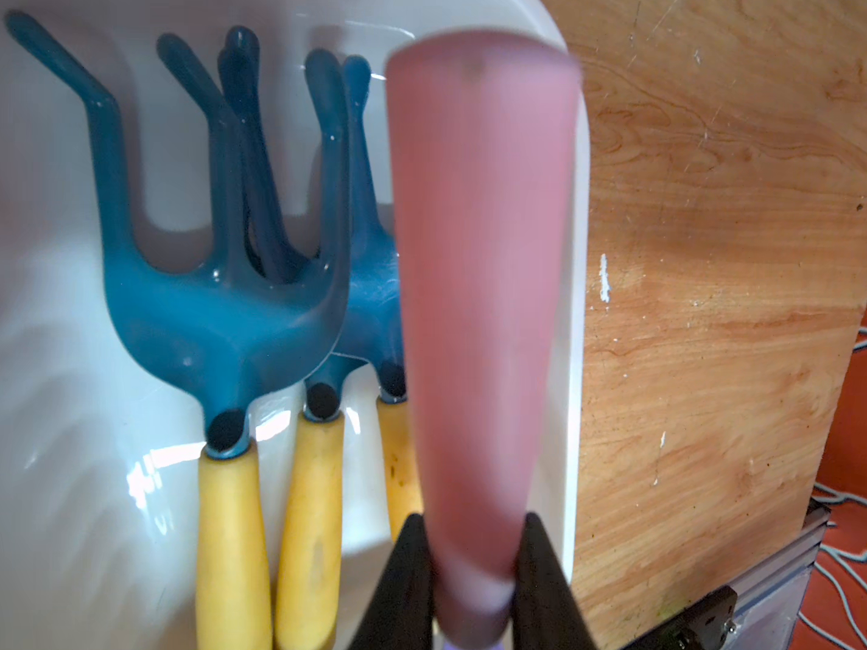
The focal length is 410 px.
How much reach is still needed along the approach axis to get level with the shallow white plastic tub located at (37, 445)? A rough figure will do.
Answer:
Around 3cm to go.
Test item: indicate whether the shallow white plastic tub is located left or right of the gripper.
Answer:
I'd say left.
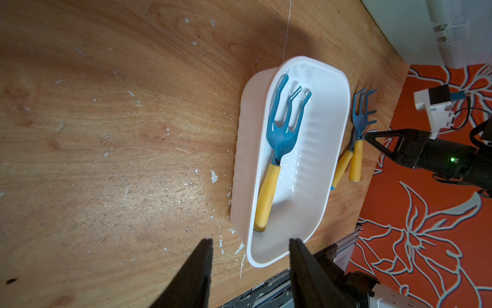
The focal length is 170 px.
How much reach is still needed along the approach axis to get level with the shallow white plastic tub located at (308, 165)? A rough figure will do.
Answer:
Around 20cm to go.
Test item: indicate whether the shallow white plastic tub is located left or right of the gripper.
Answer:
I'd say right.
